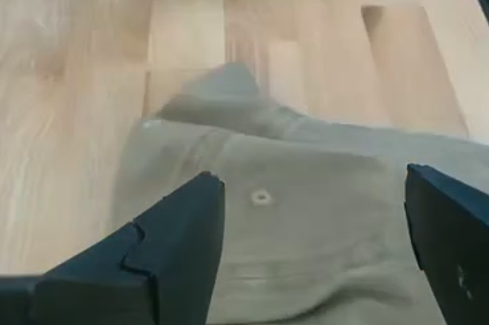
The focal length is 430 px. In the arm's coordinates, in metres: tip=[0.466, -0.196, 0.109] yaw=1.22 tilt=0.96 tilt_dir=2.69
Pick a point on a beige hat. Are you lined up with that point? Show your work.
Beige hat: at (323, 278)
Spot straight below the gripper: (273, 254)
Error right in the picture ≈ 0.017 m
Error up in the picture ≈ -0.010 m
Picture right, in the arm's axes = (cos(yaw), sin(yaw)) = (cos(1.22), sin(1.22)) = (0.344, 0.939)
Picture up, in the arm's axes = (-sin(yaw), cos(yaw)) = (-0.939, 0.344)
Move = error right * picture right + error up * picture up = 0.017 * (0.344, 0.939) + (-0.010) * (-0.939, 0.344) = (0.015, 0.013) m
New position = tip + move = (0.466, -0.196) + (0.015, 0.013) = (0.481, -0.183) m
Distance to move = sqrt(0.015^2 + 0.013^2) = 0.01985 m
Lined up (within 0.02 m)? 0.01985 < 0.02, so yes
